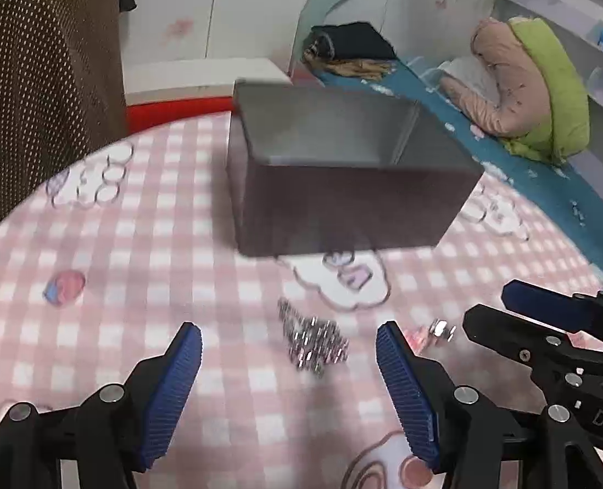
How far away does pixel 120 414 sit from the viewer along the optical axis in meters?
0.07

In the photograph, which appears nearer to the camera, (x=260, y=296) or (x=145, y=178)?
(x=260, y=296)

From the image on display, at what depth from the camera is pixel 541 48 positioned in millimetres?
977

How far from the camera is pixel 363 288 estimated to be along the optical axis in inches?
7.80

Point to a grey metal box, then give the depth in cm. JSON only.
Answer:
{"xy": [345, 181], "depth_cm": 16.5}

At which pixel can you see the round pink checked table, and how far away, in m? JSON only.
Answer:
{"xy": [124, 313], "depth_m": 0.155}

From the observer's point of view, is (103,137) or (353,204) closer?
(353,204)

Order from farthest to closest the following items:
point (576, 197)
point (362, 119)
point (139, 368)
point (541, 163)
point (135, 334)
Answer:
point (541, 163) → point (576, 197) → point (362, 119) → point (135, 334) → point (139, 368)

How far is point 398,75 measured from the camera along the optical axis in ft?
4.54

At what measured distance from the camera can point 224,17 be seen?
1.12 m

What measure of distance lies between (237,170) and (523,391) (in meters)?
0.22

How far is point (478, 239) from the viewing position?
0.25 meters

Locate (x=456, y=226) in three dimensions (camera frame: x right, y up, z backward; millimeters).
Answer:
(127, 14, -258)

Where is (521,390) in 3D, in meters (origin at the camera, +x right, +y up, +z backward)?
(0.140, -0.092, -0.167)

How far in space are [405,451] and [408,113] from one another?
236 millimetres

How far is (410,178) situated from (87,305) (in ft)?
0.61

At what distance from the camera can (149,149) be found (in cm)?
24.3

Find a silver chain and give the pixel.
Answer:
(315,341)

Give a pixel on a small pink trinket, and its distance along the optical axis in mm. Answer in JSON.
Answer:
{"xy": [428, 335], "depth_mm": 184}

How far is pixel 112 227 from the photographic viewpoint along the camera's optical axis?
18.8cm

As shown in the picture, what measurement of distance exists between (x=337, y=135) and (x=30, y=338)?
0.25m
